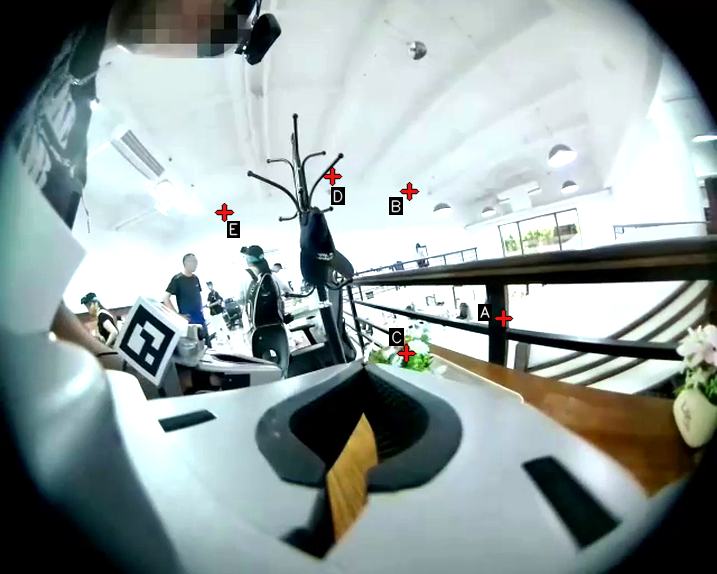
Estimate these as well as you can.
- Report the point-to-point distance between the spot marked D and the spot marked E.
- 2.78 m.
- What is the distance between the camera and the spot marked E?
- 3.26 m.
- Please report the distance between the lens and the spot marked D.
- 3.65 m.
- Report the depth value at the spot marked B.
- 4.59 m.
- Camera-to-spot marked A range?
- 0.42 m.
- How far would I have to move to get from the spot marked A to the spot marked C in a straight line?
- 0.37 m.
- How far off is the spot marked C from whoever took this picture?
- 0.30 m.
